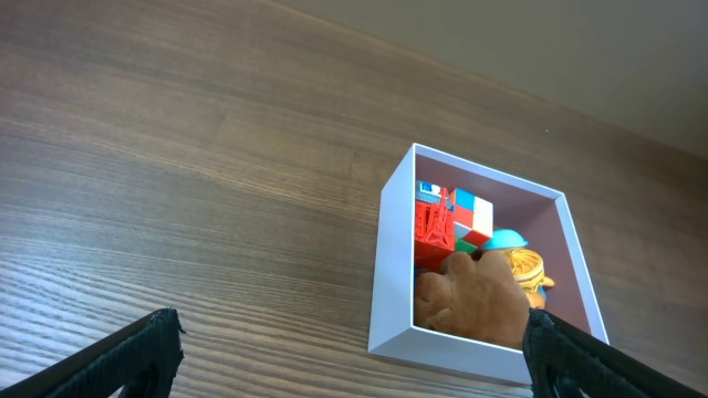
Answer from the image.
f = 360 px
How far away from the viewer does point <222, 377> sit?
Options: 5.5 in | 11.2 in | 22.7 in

11.2 in

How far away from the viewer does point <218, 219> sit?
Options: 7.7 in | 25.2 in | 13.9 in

13.9 in

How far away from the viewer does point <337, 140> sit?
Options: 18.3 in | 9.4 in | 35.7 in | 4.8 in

18.3 in

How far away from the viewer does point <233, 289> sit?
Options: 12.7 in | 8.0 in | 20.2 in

12.7 in

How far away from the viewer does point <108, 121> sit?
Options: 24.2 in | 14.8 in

14.8 in

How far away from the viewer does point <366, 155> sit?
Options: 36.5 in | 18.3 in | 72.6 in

18.3 in

